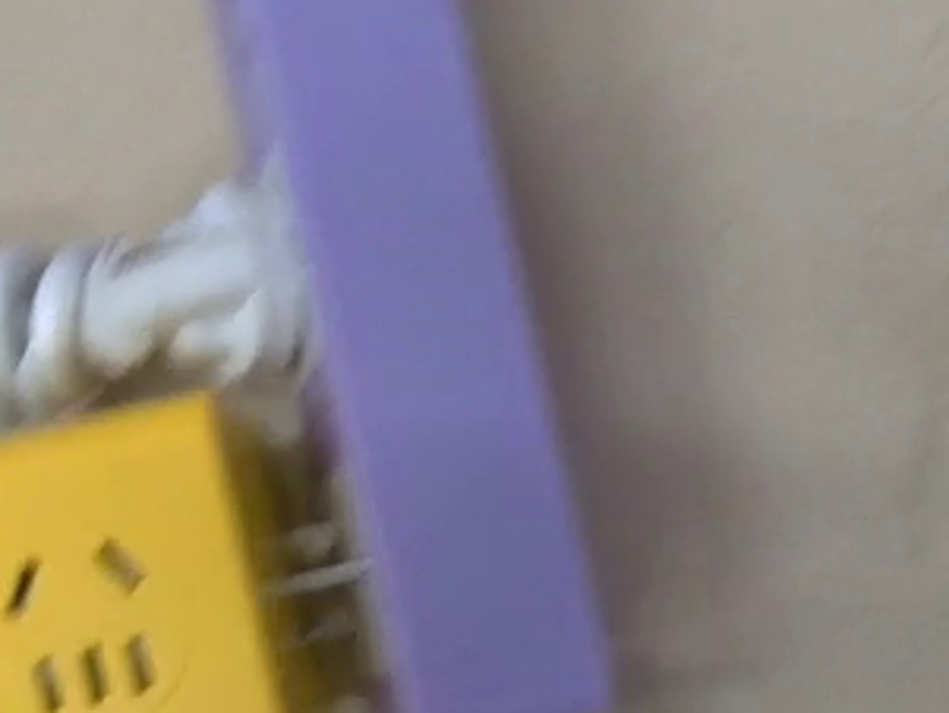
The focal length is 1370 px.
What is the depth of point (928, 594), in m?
0.238
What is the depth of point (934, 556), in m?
0.237
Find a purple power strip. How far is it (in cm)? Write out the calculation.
Position in the image: (342, 29)
Opposite edges: (311, 261), (504, 215)
Size in pixels = sqrt((504 - 311)**2 + (261 - 215)**2) = 198 px
Actual size ~ 3.0 cm
Distance from the camera = focal length * actual size / size in pixels = 1370 * 3.0 / 198 = 20.8 cm
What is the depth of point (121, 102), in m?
0.270
